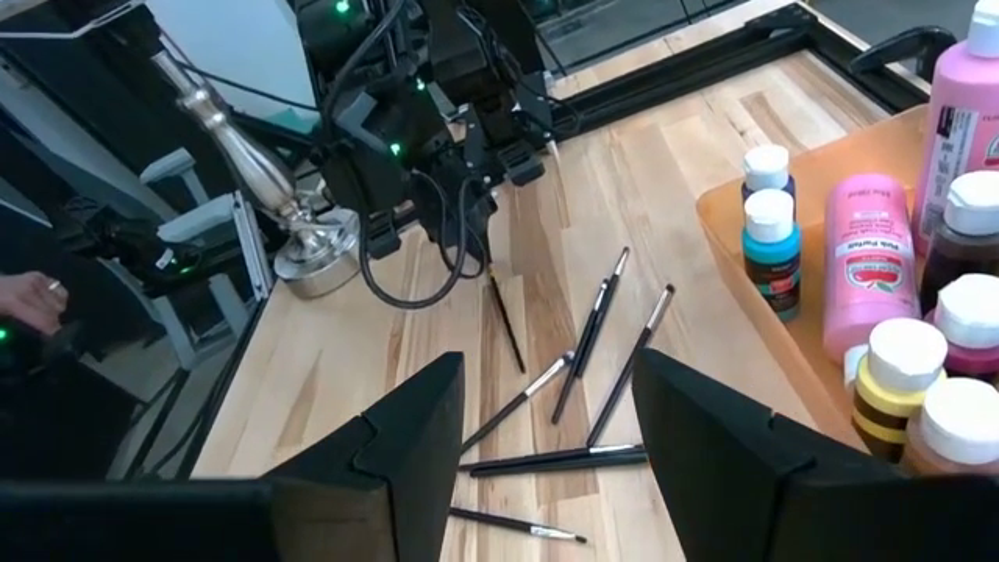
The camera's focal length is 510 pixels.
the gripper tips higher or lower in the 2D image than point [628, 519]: higher
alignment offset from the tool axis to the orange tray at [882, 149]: 26.3 cm right; 1.6 cm up
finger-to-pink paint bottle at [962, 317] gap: 21.6 cm
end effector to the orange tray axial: 28.3 cm
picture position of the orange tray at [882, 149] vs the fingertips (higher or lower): higher
